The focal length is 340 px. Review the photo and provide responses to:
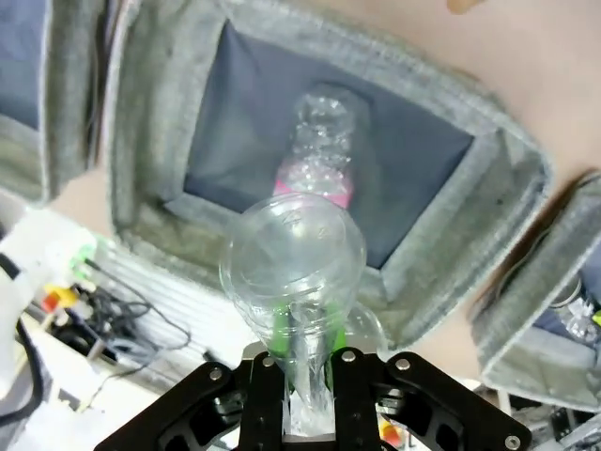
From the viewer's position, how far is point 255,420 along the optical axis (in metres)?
0.079

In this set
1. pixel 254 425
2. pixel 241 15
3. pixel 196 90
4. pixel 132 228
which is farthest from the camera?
pixel 132 228

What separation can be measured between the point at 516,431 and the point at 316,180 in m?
0.200

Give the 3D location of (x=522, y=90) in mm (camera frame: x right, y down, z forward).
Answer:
(174, -110, 210)

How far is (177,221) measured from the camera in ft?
1.057

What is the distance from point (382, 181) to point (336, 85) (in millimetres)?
87

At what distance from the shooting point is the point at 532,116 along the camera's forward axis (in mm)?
218

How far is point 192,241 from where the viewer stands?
1.025 feet

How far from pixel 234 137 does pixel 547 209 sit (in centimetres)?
28.8

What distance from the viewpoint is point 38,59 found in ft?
0.810

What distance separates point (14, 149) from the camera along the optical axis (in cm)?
29.2

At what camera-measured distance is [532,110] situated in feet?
0.708

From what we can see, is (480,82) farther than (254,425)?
Yes

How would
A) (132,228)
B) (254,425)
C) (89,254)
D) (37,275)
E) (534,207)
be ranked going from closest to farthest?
(254,425)
(534,207)
(132,228)
(37,275)
(89,254)

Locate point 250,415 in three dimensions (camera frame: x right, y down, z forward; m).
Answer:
(-0.012, 0.048, 0.081)

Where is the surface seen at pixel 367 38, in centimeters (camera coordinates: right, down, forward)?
(3.4, -9.4, 14.6)

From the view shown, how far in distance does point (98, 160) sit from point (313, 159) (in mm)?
237

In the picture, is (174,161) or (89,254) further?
(89,254)

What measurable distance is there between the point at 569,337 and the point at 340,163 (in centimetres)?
39.2

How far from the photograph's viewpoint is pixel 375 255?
12.54 inches

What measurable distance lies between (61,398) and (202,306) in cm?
63.5

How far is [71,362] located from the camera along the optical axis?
742 mm

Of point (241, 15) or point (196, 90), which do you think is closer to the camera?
point (241, 15)
